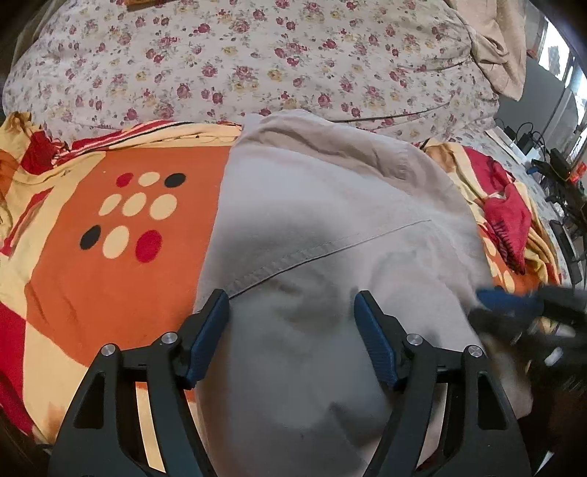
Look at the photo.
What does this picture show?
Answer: A dark robotic gripper is over a crumpled piece of cloth lying on a patterned blanket, with floral fabric behind it.
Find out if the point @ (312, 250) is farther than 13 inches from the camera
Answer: No.
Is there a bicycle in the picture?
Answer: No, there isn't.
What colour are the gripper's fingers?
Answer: The gripper's fingers are black.
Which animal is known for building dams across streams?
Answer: Beavers are known for building dams across streams.
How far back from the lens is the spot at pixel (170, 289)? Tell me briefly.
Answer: Estimated at 6.0 inches.
